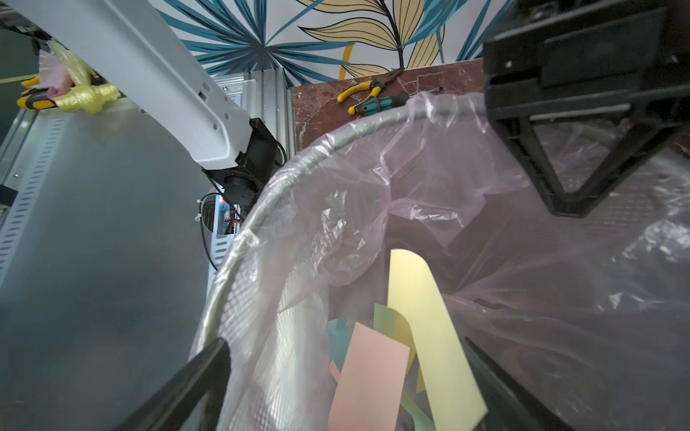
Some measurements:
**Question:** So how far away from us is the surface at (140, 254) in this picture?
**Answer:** 39.9cm.

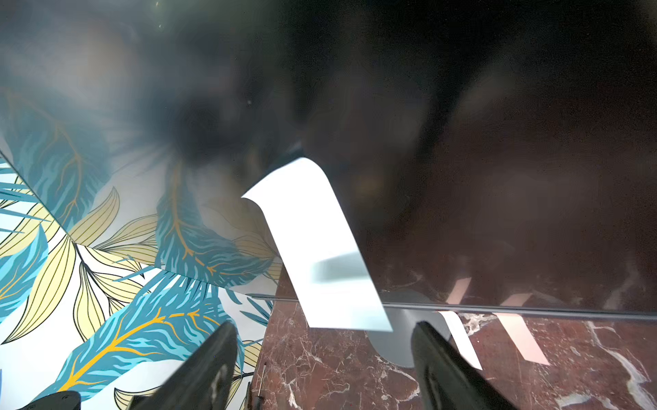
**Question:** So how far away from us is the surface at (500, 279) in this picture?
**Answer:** 15.6cm.

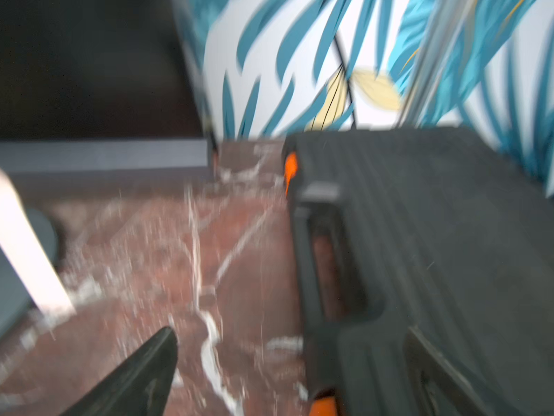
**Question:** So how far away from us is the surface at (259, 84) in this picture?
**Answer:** 40.9cm.

